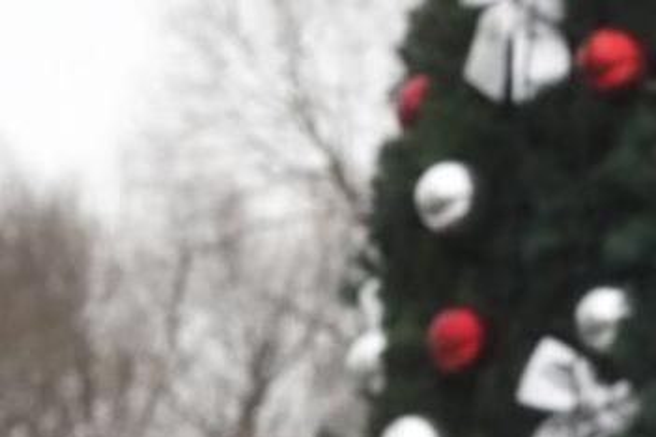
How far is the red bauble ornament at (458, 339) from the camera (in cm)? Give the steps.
Edge pixels: (453, 306), (453, 372)
Physical span ≈ 14.3 cm
Span in pixels = 372 − 306 = 66 px
Focal length ≈ 6950 px
Distance = focal length × physical span ÷ span in pixels = 6950 × 14.3 ÷ 66 = 1505.8 cm
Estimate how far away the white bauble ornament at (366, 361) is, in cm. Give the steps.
Edge pixels: (369, 329), (369, 388)
Physical span ≈ 13.4 cm
Span in pixels = 388 − 329 = 59 px
Distance = focal length × physical span ÷ span in pixels = 6950 × 13.4 ÷ 59 = 1578.5 cm
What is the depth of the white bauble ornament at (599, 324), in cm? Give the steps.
Edge pixels: (603, 285), (603, 354)
Physical span ≈ 14.4 cm
Span in pixels = 354 − 285 = 69 px
Distance = focal length × physical span ÷ span in pixels = 6950 × 14.4 ÷ 69 = 1450.4 cm
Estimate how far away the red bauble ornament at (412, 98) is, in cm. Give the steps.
Edge pixels: (425, 74), (401, 127)
Physical span ≈ 13.1 cm
Span in pixels = √((425 − 401)² + (127 − 74)²) = 58 px
Distance = focal length × physical span ÷ span in pixels = 6950 × 13.1 ÷ 58 = 1569.7 cm
